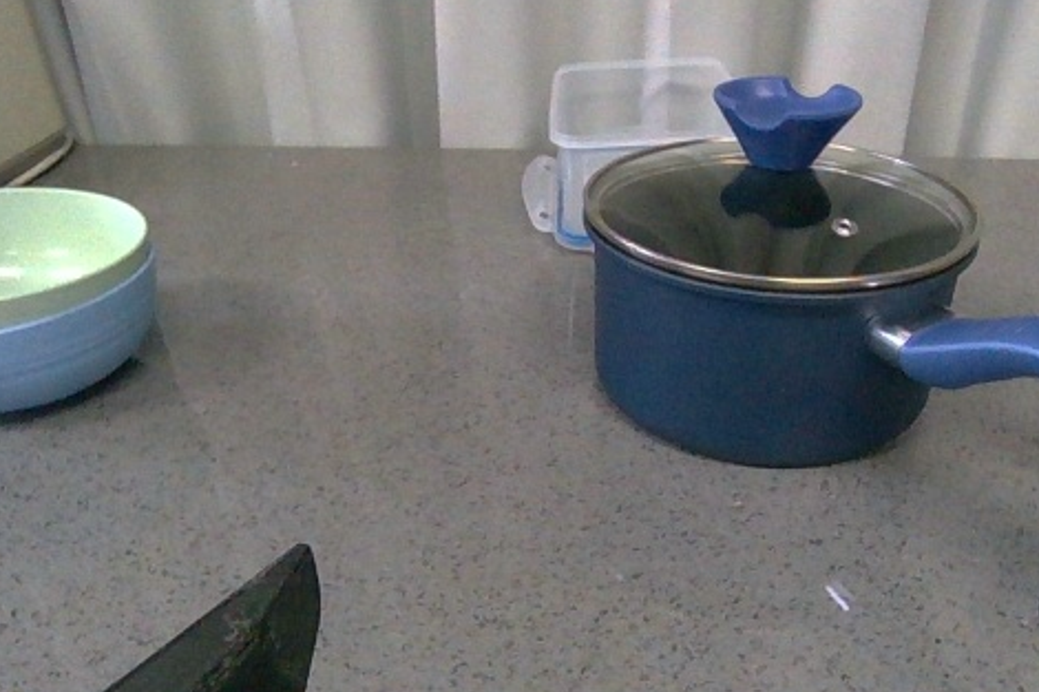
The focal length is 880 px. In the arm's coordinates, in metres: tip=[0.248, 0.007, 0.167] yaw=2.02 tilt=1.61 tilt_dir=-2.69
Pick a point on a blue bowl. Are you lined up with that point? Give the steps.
Blue bowl: at (32, 363)
Where the gripper would land if lowered vertically: below the picture
Error right in the picture ≈ -0.249 m
Error up in the picture ≈ 0.248 m
Picture right, in the arm's axes = (cos(yaw), sin(yaw)) = (cos(2.02), sin(2.02)) = (-0.434, 0.901)
Picture up, in the arm's axes = (-sin(yaw), cos(yaw)) = (-0.901, -0.434)
Move = error right · picture right + error up · picture up = -0.249 · (-0.434, 0.901) + 0.248 · (-0.901, -0.434) = (-0.115, -0.332) m
Target = tip + move = (0.248, 0.007) + (-0.115, -0.332) = (0.133, -0.325) m
Length of the move = √((-0.115)² + (-0.332)²) = 0.351 m
Lined up (within 0.02 m)? 0.351 ≥ 0.02, so no
